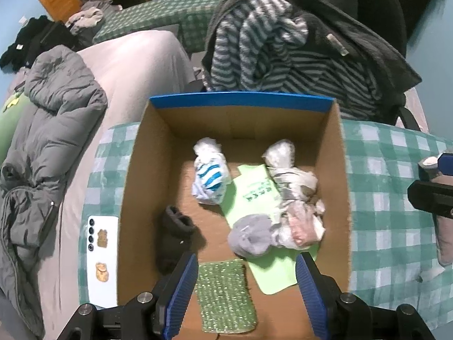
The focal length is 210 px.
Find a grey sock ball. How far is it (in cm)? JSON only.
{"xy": [250, 235], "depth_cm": 25.2}
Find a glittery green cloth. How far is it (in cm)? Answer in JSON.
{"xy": [224, 300], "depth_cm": 26.3}
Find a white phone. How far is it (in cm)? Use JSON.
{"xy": [102, 258], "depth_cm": 29.2}
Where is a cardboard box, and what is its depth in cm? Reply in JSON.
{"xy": [338, 174], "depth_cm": 21.0}
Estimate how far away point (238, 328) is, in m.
0.255
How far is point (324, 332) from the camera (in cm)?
6.6
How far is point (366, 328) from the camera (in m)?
0.058
